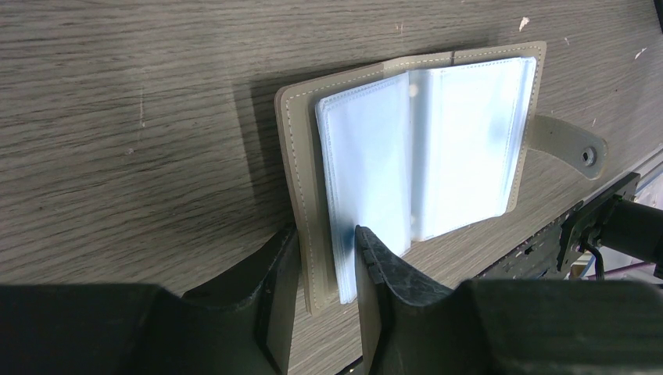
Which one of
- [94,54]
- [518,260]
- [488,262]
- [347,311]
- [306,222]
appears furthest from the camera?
[518,260]

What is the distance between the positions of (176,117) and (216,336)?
0.083 meters

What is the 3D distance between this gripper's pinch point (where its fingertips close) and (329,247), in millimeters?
10

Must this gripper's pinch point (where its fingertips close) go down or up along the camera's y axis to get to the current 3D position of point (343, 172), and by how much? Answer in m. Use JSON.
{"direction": "up", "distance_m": 0.025}

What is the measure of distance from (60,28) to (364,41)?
0.104 m

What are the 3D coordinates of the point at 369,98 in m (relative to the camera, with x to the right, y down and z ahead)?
(0.016, -0.038, 0.141)

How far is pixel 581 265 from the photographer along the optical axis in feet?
1.412

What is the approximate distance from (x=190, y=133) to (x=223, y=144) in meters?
0.012

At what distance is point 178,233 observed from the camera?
0.407 feet

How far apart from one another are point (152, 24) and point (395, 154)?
0.109 metres

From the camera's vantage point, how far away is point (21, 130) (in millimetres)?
90

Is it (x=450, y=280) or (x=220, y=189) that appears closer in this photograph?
(x=220, y=189)

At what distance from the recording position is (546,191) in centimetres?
31.5

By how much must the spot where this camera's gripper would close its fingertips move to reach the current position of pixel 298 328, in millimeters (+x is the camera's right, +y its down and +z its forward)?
(-14, 56, 30)

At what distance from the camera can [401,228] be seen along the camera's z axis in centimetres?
18.4

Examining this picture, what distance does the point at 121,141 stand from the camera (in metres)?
0.104

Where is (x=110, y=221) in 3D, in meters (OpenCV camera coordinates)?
(-0.072, 0.011, 0.109)

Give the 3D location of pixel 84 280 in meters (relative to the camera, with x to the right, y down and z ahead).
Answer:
(-0.082, 0.031, 0.111)

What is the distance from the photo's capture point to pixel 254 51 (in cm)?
11.8

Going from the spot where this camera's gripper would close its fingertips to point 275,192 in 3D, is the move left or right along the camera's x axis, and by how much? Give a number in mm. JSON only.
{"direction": "left", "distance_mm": 20}

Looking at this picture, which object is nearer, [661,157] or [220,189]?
[220,189]

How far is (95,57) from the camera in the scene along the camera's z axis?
0.307 ft

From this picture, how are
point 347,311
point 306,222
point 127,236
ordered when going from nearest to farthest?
point 127,236 < point 306,222 < point 347,311

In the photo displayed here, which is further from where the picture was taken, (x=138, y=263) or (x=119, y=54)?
(x=138, y=263)

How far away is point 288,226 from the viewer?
13.7 cm

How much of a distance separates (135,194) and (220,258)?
1.66 inches

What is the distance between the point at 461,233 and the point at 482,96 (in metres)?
0.109
